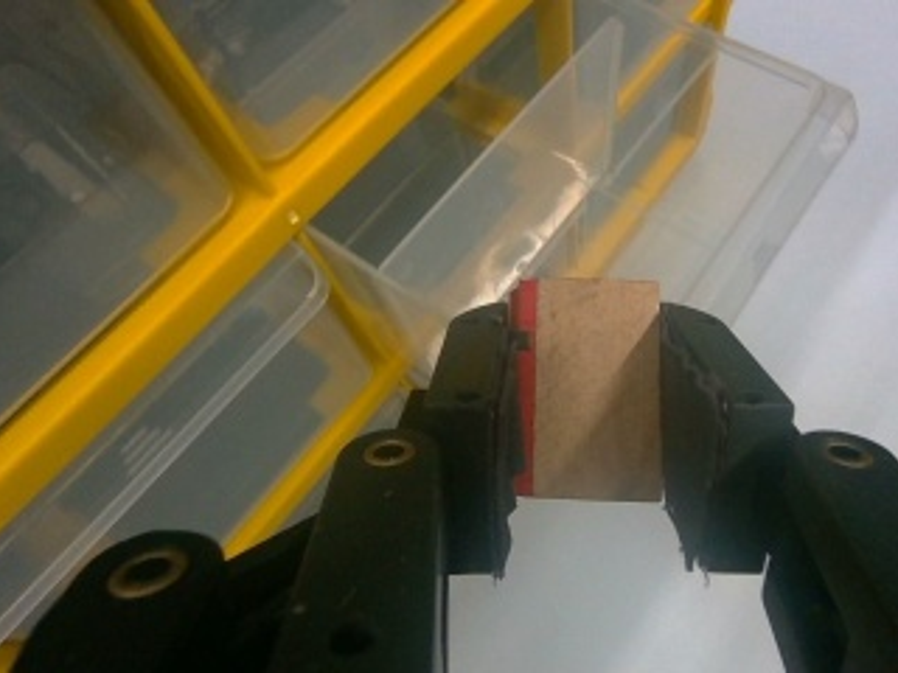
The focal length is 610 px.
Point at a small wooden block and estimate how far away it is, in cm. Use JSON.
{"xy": [596, 335], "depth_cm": 9.0}
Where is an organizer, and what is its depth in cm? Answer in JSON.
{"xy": [77, 186], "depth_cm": 11.4}
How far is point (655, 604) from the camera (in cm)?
29.4
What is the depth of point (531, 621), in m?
0.29
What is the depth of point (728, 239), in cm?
15.1
